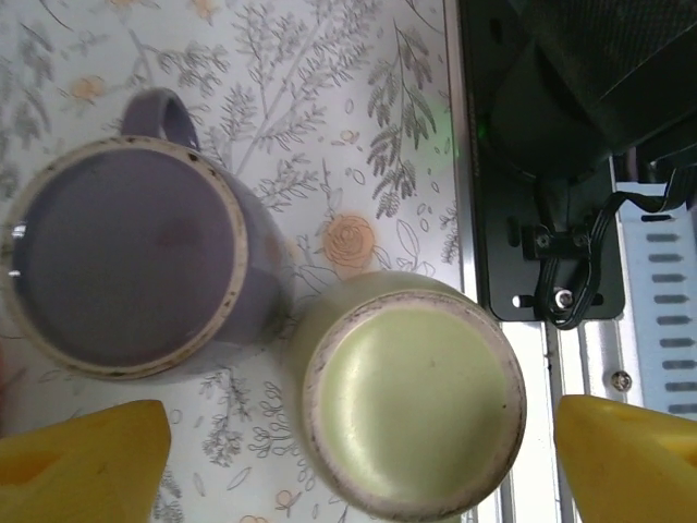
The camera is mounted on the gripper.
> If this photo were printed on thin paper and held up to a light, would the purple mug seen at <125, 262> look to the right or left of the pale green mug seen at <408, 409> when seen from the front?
left
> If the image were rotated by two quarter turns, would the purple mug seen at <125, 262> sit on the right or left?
right
